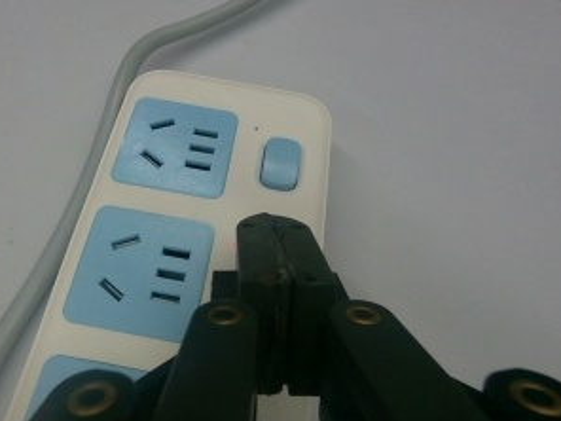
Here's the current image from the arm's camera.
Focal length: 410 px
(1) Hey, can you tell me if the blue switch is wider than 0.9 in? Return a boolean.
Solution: False
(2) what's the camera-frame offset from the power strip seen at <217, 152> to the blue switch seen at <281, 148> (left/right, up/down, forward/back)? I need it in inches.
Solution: 0.8 in to the right, then 0.1 in up, then 0.0 in forward.
